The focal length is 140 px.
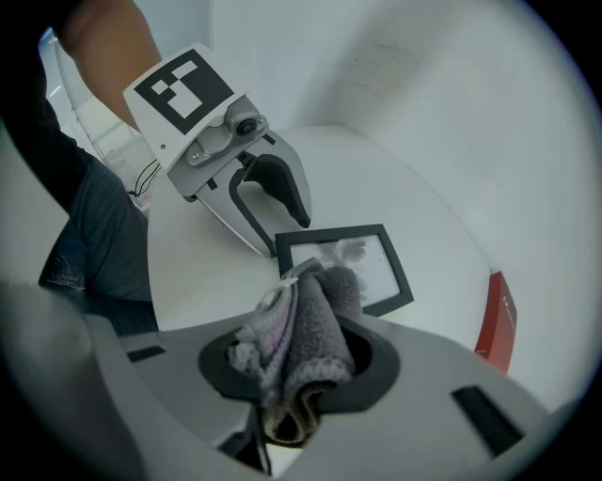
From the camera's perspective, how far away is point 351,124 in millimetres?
415

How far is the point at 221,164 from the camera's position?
0.107 m

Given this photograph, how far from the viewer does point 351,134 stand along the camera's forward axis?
0.382 meters

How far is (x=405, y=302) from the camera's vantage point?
140 mm

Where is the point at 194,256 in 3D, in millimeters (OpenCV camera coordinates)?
(-133, 22, 150)

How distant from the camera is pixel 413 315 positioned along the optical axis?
0.143 m

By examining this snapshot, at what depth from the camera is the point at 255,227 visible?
135mm

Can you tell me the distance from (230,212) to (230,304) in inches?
3.65

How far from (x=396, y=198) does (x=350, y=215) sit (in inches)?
5.01

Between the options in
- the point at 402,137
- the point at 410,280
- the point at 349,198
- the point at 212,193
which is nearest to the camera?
the point at 212,193

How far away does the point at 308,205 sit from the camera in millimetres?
165

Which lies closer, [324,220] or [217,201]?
[217,201]

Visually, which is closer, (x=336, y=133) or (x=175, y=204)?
(x=175, y=204)

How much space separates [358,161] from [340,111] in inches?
12.51

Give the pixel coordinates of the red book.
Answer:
(496, 324)

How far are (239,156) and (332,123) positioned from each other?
0.547 metres

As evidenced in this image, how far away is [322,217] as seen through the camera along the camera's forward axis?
0.198 m

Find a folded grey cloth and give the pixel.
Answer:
(314, 318)

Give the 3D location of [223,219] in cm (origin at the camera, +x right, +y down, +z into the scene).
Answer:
(-7.0, -1.7, 11.7)
